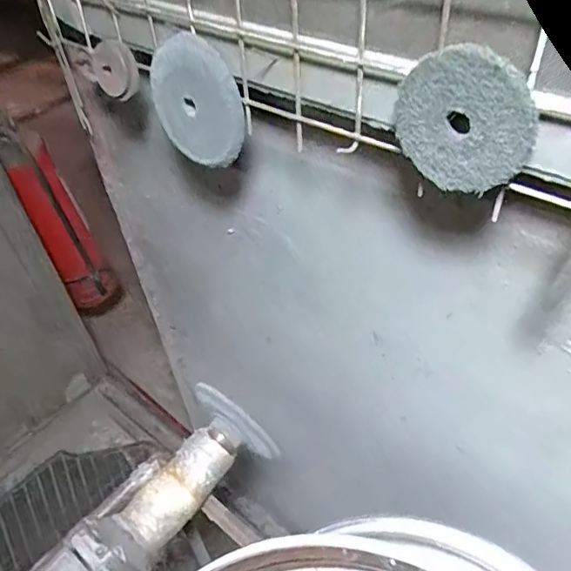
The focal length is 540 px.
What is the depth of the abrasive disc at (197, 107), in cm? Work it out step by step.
Opposite edges: (174, 33), (225, 167)
Real span ≈ 12.9 cm
Apparent span = √((225 − 174)² + (167 − 33)²) = 143 px
Depth = focal length × real span / apparent span = 540 × 12.9 / 143 = 48.7 cm
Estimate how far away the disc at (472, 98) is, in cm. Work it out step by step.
Opposite edges: (465, 42), (466, 194)
Real span ≈ 9.2 cm
Apparent span = √((466 − 465)² + (194 − 42)²) = 152 px
Depth = focal length × real span / apparent span = 540 × 9.2 / 152 = 32.7 cm
